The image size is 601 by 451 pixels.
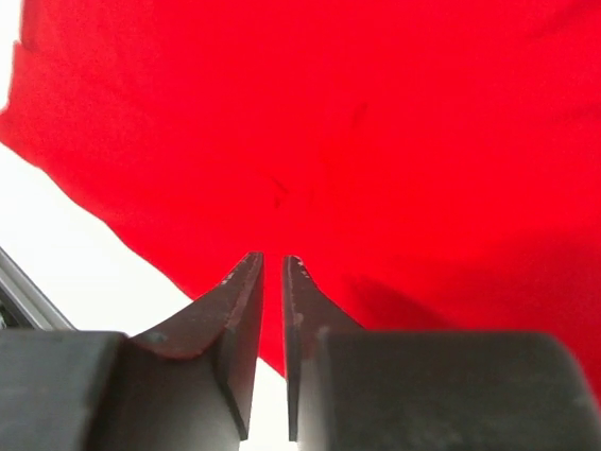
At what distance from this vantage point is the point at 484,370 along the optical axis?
0.111ft

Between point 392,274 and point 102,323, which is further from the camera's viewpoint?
point 102,323

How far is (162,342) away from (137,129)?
281mm

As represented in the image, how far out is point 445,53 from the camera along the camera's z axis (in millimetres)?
178

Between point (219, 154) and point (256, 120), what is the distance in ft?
0.12

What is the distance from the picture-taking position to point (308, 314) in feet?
0.30

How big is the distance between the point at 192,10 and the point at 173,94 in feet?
0.19

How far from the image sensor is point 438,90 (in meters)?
0.18

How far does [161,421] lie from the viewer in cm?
4.9

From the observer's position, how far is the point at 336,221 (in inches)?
8.57

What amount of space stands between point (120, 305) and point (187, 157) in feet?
0.51

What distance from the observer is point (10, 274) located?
1.636ft

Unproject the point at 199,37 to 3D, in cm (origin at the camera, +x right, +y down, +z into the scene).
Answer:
(-6.6, -12.3, 26.7)

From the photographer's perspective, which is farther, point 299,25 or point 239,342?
point 299,25

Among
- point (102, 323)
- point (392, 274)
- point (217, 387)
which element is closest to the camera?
point (217, 387)

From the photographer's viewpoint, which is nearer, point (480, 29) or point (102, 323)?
point (480, 29)

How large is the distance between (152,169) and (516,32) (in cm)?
24.7

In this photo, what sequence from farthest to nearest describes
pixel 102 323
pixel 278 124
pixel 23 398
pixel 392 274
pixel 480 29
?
pixel 102 323 > pixel 278 124 > pixel 392 274 > pixel 480 29 > pixel 23 398

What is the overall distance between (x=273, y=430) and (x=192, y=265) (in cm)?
12.0

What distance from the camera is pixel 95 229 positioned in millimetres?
367

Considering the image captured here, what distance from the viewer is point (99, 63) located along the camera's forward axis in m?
0.34

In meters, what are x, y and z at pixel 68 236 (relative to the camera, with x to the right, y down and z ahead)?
(-0.229, 0.010, 0.401)

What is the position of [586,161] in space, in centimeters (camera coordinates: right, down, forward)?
(10.4, -2.3, 15.2)
